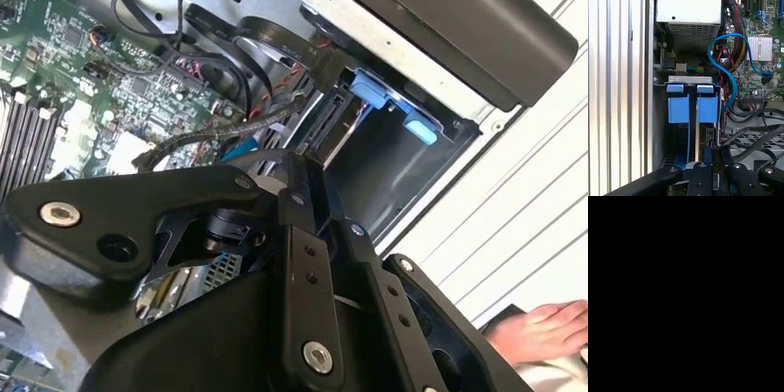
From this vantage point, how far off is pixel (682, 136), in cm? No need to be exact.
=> 33 centimetres.
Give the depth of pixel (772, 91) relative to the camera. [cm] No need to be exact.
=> 32 centimetres.
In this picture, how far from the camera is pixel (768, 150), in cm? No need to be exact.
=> 24 centimetres.
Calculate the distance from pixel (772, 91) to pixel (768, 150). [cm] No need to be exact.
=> 12 centimetres.
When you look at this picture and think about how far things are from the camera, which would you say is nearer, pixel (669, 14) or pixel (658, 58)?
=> Pixel (669, 14).
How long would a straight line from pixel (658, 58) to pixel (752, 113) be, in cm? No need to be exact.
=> 19 centimetres.
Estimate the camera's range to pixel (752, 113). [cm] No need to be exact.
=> 31 centimetres.
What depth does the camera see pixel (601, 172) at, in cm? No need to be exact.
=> 35 centimetres.
